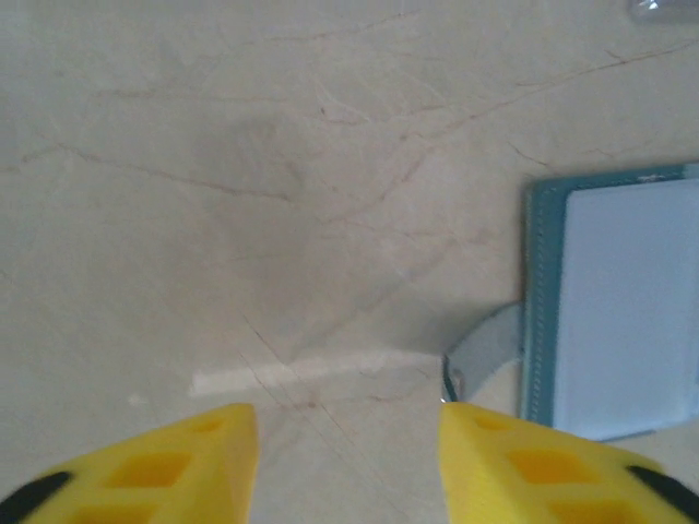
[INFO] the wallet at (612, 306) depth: 14.5 cm
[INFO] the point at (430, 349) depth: 14.5 cm
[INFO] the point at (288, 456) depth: 14.3 cm
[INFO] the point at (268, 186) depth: 12.2 cm
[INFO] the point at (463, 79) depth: 12.6 cm
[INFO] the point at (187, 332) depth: 12.6 cm
